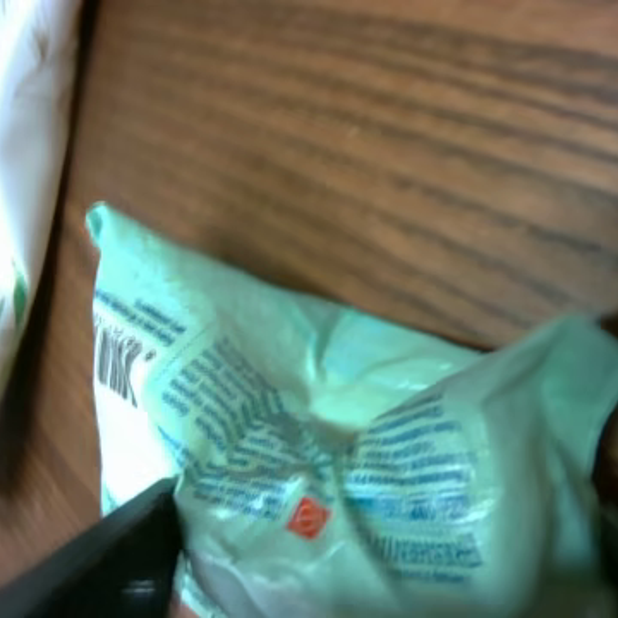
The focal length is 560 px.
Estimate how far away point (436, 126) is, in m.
0.115
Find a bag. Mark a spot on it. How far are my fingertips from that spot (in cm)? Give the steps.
Where the fingertips would meet: pixel (374, 510), depth ≈ 9.5 cm
Bag: pixel (378, 452), depth ≈ 8.1 cm
Ahead = object depth − fingertip depth = 8.1 − 9.5 = -1.4 cm
Right of the fingertips ≈ 0.1 cm
Down from the fingertips ≈ -1.4 cm
Total distance = √(ahead² + right² + down²) = √((-1.4)² + 0.1² + (-1.4)²) = 2.0 cm
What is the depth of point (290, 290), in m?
0.133
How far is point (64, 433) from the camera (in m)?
0.181
